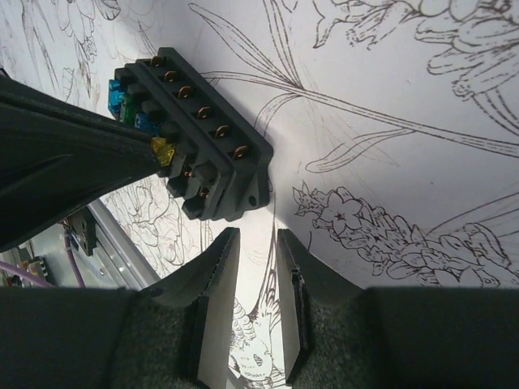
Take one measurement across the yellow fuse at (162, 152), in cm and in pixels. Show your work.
True size ≈ 1.3 cm
Edge pixels: (162, 138), (162, 166)
Size in the image = 166 - 138 = 28 px
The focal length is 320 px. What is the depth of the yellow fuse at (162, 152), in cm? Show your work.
Distance = focal length × true size / size in the image = 320 × 1.3 / 28 = 14.9 cm
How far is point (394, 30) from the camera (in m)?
0.099
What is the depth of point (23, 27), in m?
0.378
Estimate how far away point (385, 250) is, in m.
0.122
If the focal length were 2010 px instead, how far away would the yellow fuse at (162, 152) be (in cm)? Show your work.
Distance = focal length × true size / size in the image = 2010 × 1.3 / 28 = 93.3 cm
